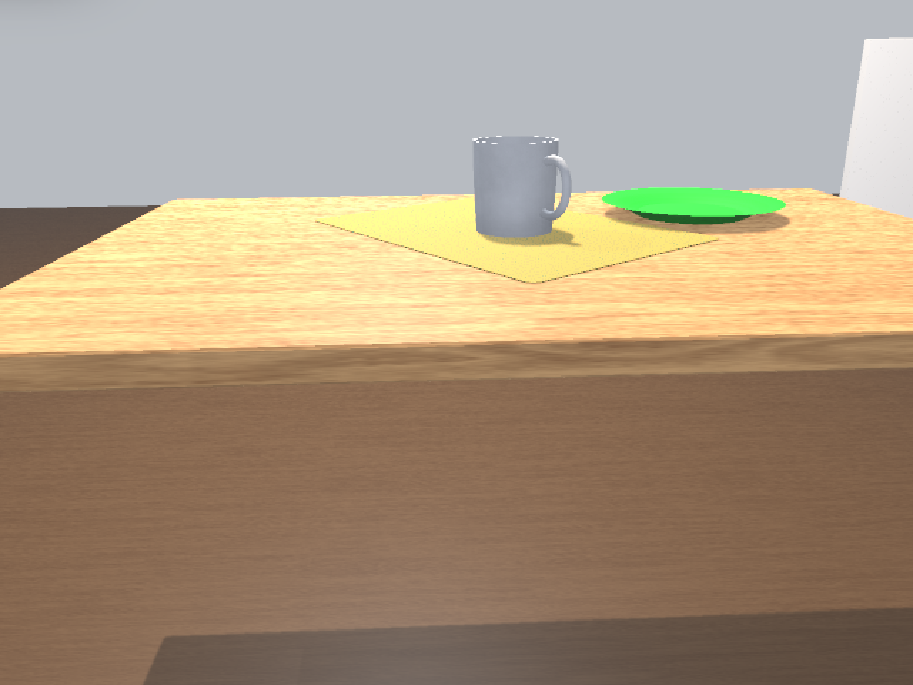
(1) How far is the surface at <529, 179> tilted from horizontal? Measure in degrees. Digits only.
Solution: 88
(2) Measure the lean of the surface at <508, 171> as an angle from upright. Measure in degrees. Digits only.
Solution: 2
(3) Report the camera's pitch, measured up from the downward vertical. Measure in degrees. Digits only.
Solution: 70
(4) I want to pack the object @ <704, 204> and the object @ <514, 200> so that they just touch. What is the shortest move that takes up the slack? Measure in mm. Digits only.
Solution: 90
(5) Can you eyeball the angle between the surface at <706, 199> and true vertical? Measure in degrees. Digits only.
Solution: 78
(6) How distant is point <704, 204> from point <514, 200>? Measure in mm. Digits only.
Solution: 325
